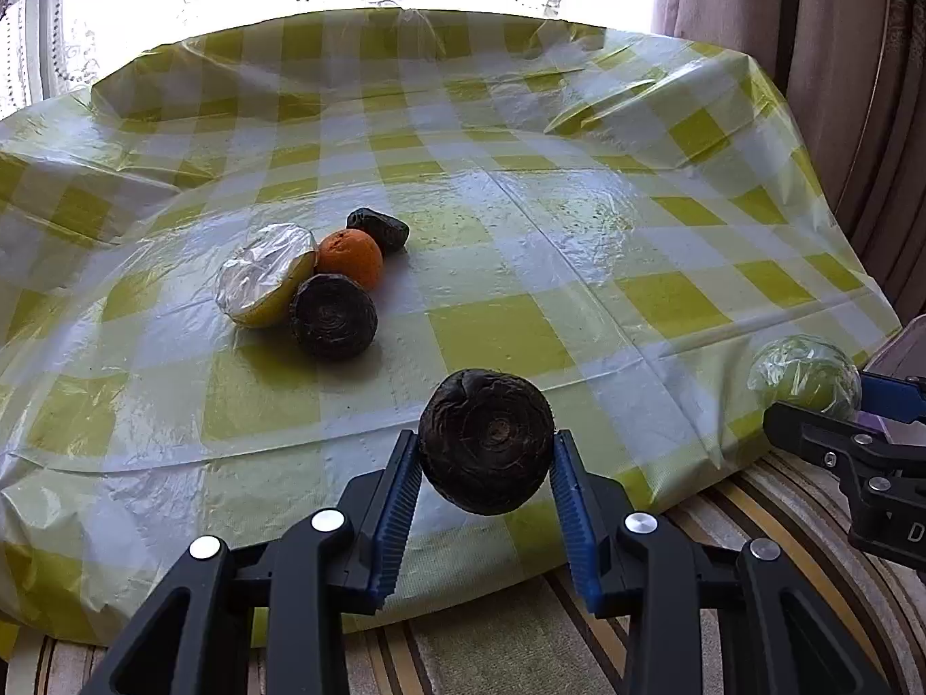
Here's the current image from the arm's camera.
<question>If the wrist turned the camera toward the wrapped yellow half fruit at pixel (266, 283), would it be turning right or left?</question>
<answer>Left</answer>
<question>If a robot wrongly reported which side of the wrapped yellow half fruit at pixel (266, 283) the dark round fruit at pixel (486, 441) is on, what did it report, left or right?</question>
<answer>Left</answer>
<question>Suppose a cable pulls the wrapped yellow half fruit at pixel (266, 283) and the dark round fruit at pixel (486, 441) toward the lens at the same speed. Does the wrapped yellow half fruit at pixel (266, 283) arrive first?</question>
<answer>No</answer>
